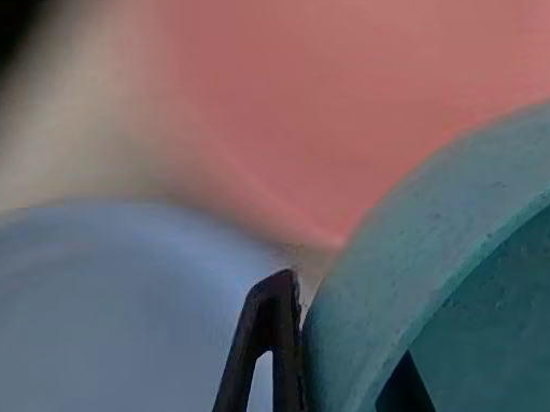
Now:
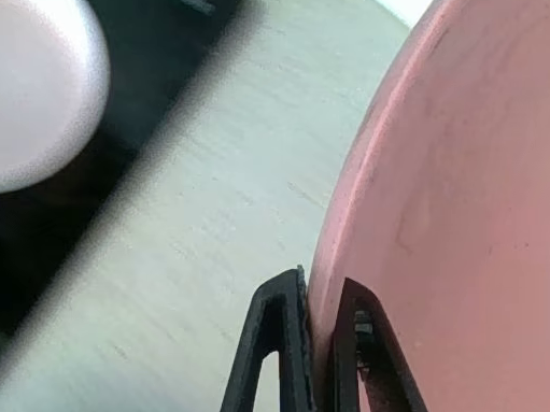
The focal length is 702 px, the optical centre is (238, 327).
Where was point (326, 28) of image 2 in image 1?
out of view
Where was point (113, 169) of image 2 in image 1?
out of view
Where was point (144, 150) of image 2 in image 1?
out of view
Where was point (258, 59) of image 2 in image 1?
out of view
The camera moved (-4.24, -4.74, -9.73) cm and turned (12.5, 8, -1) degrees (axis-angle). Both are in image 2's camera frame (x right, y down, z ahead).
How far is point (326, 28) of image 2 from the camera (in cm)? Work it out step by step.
Match in image 1: out of view, so can't triangulate
Depth by eye ~ 44.6 cm
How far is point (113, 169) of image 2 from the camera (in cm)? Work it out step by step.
Match in image 1: out of view, so can't triangulate
Depth by eye ~ 40.8 cm
